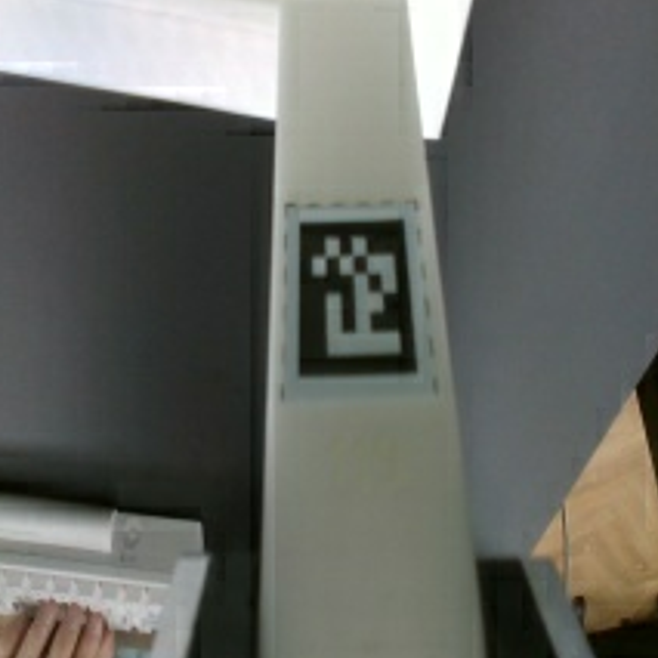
distance from camera to the point at (634, 63) = 20 cm
depth reading for the point at (239, 239) = 25 cm
which farther the point at (88, 393) vs the point at (128, 236) = the point at (88, 393)
the point at (520, 350) distance from lens = 29 cm
the point at (607, 146) depth from viewpoint = 22 cm
depth of the point at (38, 230) = 26 cm
